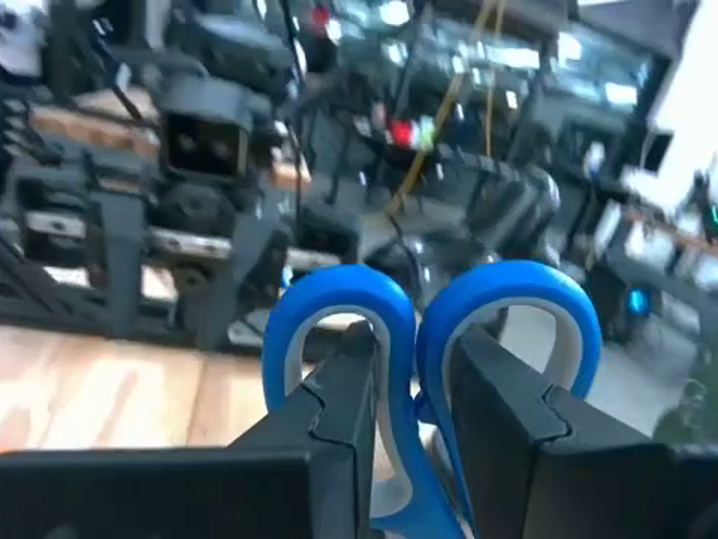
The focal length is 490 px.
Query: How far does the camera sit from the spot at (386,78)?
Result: 4553 millimetres
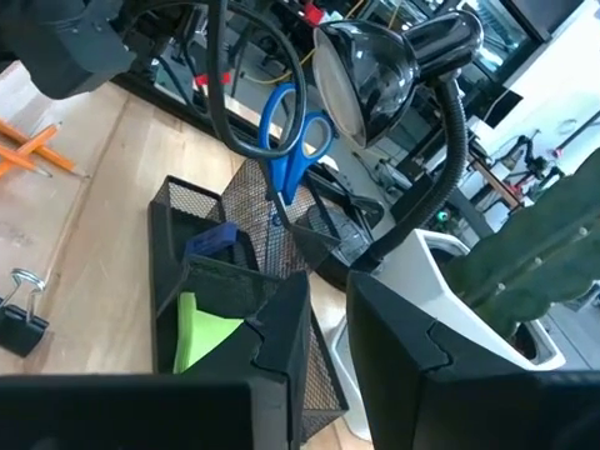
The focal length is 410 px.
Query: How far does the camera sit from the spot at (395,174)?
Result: 4017 millimetres
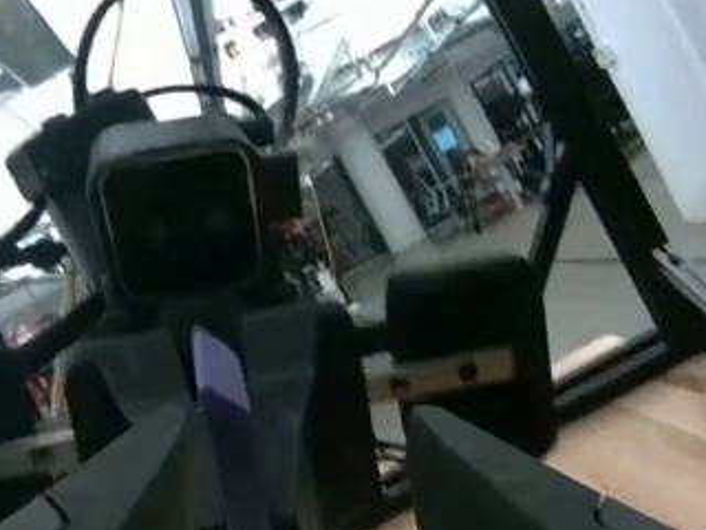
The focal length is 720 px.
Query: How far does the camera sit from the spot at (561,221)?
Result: 723 millimetres
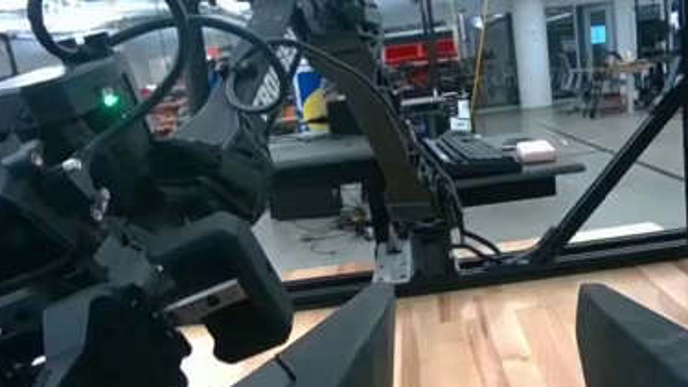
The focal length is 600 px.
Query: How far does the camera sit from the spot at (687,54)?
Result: 652 millimetres
